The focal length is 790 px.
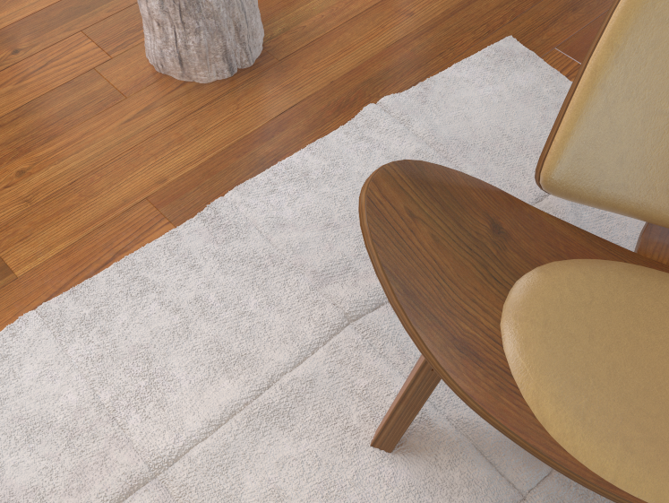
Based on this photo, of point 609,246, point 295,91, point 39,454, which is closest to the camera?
point 609,246

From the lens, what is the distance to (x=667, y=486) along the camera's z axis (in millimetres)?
949

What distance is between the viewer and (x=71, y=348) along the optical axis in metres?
1.48

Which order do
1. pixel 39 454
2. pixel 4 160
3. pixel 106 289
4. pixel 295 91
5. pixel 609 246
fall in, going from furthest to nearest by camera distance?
pixel 295 91
pixel 4 160
pixel 106 289
pixel 39 454
pixel 609 246

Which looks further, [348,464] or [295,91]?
[295,91]

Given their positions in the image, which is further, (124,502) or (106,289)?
(106,289)

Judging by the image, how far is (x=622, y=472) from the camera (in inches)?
37.7

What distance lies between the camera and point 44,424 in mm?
1394

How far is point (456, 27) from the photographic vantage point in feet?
6.68

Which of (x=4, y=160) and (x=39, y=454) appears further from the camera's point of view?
(x=4, y=160)

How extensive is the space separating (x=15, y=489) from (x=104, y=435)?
0.16 m

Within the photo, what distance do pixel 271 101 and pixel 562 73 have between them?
0.71 metres

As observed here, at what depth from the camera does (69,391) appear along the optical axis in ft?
4.68

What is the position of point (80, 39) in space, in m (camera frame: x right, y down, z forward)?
(-0.64, -0.53, 2.02)

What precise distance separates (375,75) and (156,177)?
0.59 m

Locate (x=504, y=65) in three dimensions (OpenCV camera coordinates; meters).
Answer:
(0.42, -0.46, 1.94)

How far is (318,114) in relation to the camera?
1.85 metres

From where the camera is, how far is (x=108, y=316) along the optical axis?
1526mm

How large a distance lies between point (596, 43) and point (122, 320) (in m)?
0.97

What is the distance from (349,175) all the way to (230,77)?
0.43 m

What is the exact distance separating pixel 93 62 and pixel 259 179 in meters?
0.58

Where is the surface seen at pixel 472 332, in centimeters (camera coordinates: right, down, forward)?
(18, 10, 102)

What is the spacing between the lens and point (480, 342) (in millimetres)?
1022
